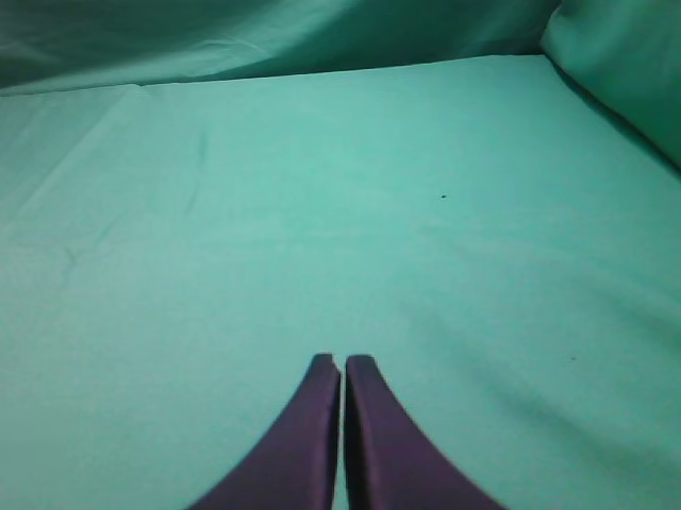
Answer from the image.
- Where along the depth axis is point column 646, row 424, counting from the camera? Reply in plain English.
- 242 millimetres or so.
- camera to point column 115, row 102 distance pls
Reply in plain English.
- I'd say 658 millimetres.
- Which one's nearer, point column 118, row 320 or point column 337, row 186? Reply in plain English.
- Pretty sure it's point column 118, row 320.
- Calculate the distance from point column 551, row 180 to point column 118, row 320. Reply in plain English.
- 332 millimetres or so.
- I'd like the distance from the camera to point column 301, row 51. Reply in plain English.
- The camera is 681 millimetres from point column 301, row 51.
